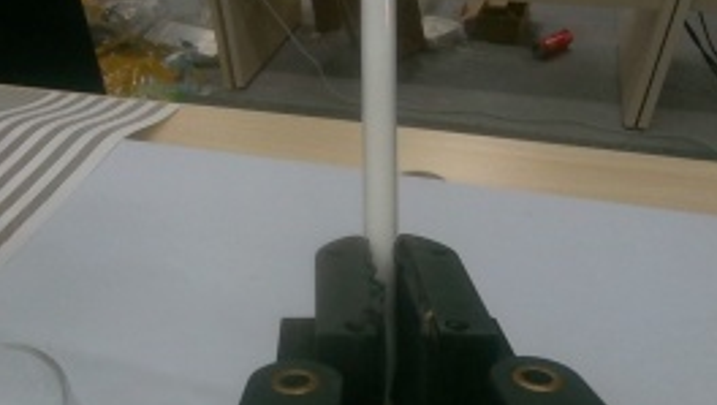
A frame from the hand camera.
Q1. What depth would a depth sensor at the camera report for the surface at (294, 80)? No need to be exact.
A1. 79 in

Q2. Give me the difference in range between the surface at (414, 80) and the surface at (631, 243), the first being farther. No need to be exact.
A2. 64 in

Q3. What distance separates the surface at (631, 243) from the surface at (131, 297)? No need to be exact.
A3. 12 in

Q4. Which is nearer in depth, the surface at (476, 164) or the surface at (533, 218)?
A4. the surface at (533, 218)

Q5. camera distance: the surface at (131, 297) less than the surface at (446, 39)? Yes or no?
A5. yes

Q6. How far off is the surface at (414, 80) from the surface at (294, 80)? No need to be exact.
A6. 16 in

Q7. Please give distance of the surface at (533, 218) from the surface at (446, 39). No need to be exact.
A7. 74 in

